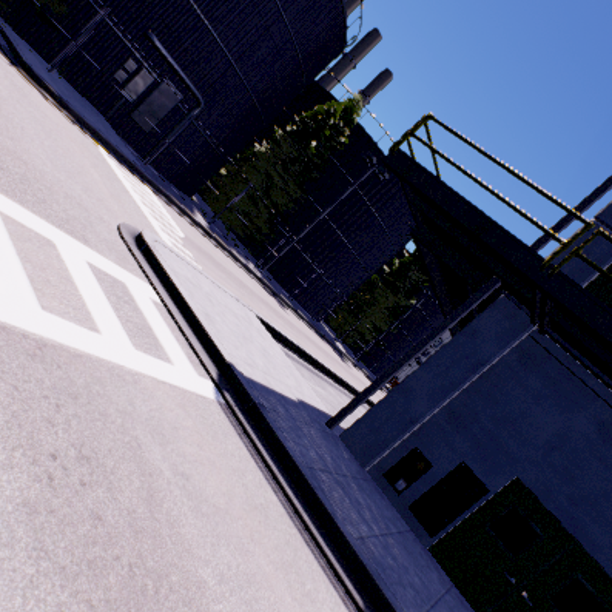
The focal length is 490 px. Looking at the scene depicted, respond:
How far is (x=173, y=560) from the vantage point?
3686 mm

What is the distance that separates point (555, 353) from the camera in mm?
10506

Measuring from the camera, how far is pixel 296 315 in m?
30.7

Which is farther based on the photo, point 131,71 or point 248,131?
point 248,131

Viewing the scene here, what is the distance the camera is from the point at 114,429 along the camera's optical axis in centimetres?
441

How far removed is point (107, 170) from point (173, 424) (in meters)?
11.0

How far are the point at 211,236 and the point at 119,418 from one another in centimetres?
1865

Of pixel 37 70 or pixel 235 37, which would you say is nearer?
pixel 37 70

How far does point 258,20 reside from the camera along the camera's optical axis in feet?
74.8

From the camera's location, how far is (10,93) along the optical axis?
11300 millimetres

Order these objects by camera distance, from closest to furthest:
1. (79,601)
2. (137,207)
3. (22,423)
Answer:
(79,601), (22,423), (137,207)

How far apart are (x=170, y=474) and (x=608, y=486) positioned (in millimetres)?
8621

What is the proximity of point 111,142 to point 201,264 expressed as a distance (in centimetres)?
572

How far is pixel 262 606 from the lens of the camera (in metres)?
4.19

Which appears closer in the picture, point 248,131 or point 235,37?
point 235,37

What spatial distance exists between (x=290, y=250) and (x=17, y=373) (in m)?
34.5

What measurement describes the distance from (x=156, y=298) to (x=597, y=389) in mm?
8773

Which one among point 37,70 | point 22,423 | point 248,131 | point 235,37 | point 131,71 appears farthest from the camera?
point 248,131

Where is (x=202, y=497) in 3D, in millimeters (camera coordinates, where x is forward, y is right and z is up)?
(4773, -1036, -1912)

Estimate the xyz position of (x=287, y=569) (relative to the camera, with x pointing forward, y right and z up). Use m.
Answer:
(5.08, -0.21, -2.81)

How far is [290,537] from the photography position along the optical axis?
18.9ft

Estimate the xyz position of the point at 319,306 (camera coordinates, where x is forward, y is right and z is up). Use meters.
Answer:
(42.12, 1.10, -0.12)

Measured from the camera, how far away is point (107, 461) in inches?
155
